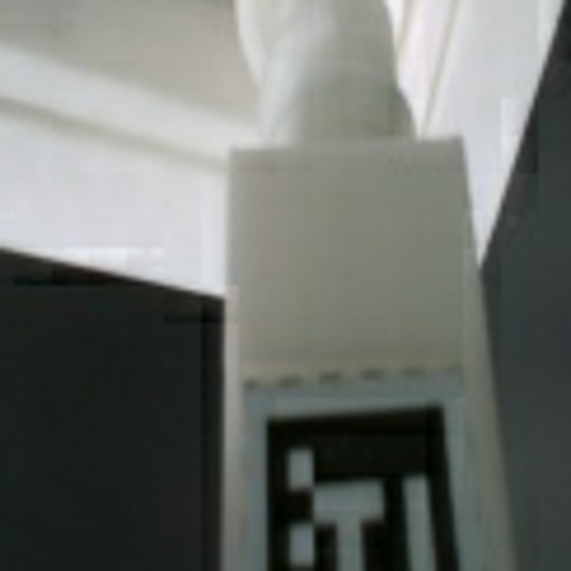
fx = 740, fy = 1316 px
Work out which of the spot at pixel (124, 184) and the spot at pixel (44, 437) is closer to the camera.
The spot at pixel (124, 184).

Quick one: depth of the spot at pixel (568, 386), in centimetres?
22.9 cm.

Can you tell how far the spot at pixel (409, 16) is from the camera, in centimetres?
15.2 cm.

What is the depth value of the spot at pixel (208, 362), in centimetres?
22.0 cm.

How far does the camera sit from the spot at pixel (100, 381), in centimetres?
22.1 cm.

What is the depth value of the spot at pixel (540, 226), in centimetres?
20.4 cm.

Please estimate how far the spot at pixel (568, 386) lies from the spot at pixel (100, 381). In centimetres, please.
14.4 cm.

